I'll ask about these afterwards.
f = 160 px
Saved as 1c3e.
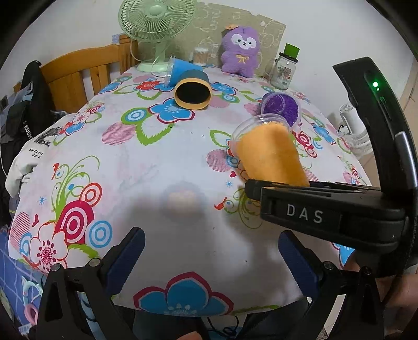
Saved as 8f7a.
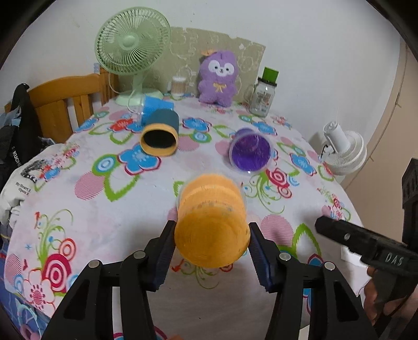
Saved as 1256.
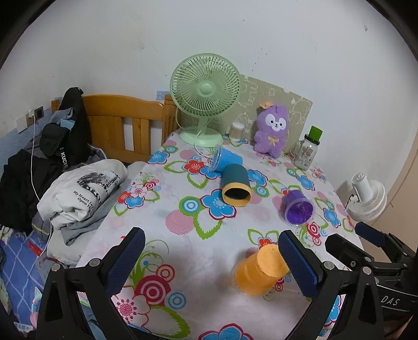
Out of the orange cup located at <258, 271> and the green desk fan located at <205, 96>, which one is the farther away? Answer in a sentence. The green desk fan is the more distant one.
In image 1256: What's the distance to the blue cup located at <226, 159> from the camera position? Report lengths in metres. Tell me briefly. Close to 0.424 meters.
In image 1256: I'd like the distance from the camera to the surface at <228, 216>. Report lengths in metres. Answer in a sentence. It's about 0.341 meters away.
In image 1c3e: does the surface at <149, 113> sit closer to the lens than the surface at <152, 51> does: yep
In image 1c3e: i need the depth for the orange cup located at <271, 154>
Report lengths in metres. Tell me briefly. Looks like 0.141 meters.
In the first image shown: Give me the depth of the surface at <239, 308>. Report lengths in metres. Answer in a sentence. It's 0.102 meters away.
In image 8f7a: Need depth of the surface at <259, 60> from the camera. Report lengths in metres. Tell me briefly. Somewhere near 0.490 meters.
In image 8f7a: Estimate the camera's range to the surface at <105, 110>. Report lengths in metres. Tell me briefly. Looks like 0.383 meters.
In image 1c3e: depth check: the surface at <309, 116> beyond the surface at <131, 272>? yep
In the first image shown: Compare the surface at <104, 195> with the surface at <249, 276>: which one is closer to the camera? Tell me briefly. the surface at <249, 276>
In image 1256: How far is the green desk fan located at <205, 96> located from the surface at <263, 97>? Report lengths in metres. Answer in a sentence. I get 0.312 meters.
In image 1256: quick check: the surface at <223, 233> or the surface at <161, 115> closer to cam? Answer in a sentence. The nearer one is the surface at <223, 233>.
